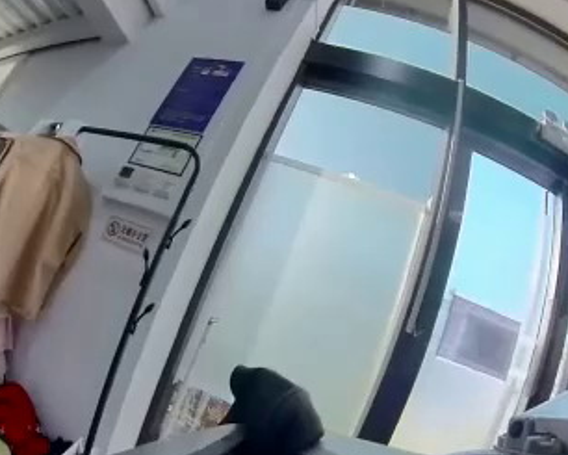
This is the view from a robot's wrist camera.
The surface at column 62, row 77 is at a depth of 1.58 m.
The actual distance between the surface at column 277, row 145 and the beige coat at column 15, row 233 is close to 1.34 m.
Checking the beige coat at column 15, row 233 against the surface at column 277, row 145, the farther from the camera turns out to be the surface at column 277, row 145.
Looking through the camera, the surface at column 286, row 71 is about 1.51 m away.
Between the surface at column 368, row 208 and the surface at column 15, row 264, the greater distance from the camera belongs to the surface at column 368, row 208.
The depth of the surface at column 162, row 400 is 1.08 m.
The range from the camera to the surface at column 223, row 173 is 1.18 m.
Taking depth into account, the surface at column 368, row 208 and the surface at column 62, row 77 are 2.19 m apart.
